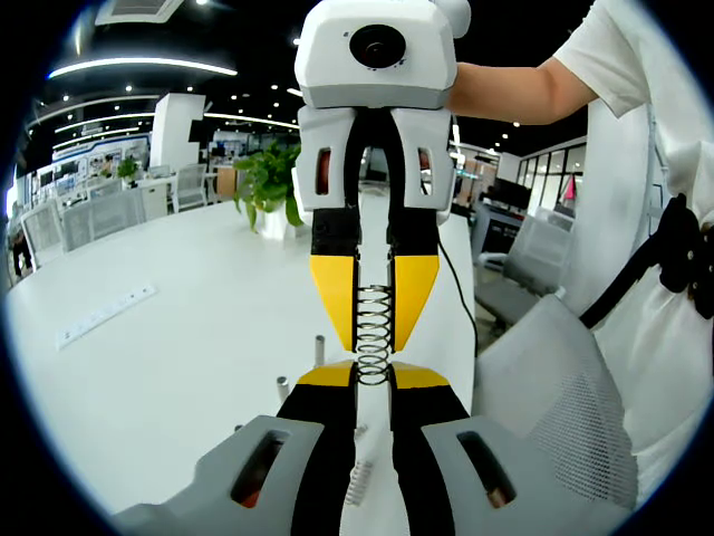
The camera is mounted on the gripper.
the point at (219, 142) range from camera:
481 centimeters.
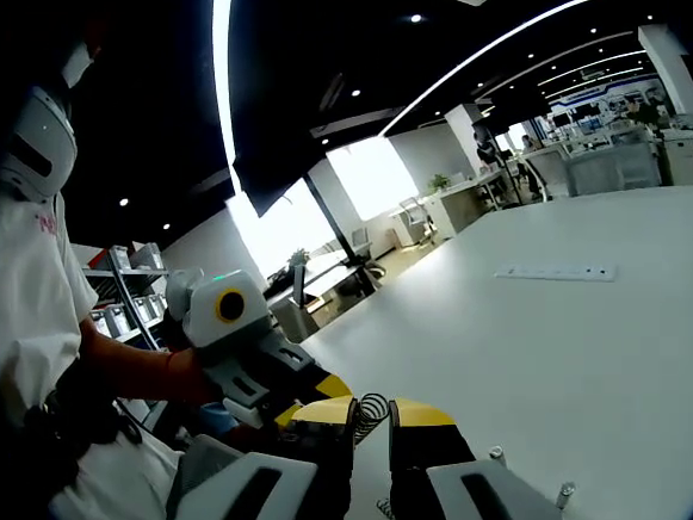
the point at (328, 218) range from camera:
111 centimeters.
